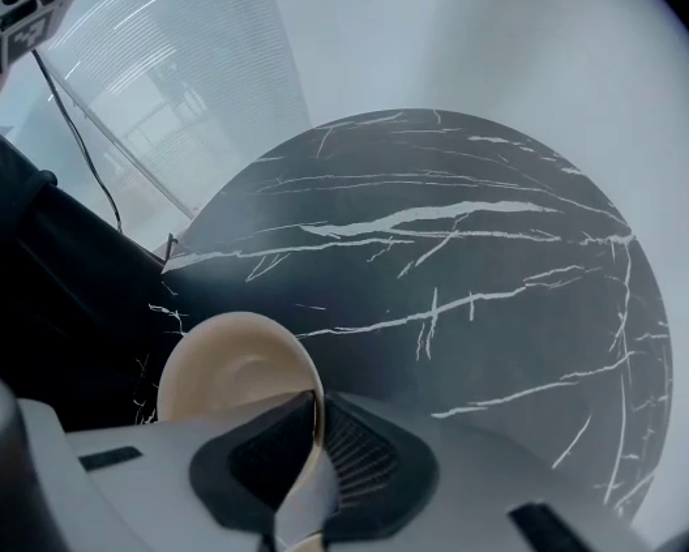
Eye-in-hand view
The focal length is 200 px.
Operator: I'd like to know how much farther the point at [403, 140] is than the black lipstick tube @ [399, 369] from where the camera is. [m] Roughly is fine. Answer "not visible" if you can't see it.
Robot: not visible
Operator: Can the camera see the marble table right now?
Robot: Yes
